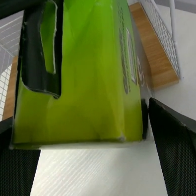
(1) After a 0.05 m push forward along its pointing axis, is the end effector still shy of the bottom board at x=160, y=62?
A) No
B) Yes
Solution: B) Yes
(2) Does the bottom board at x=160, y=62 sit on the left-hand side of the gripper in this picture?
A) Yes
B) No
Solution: B) No
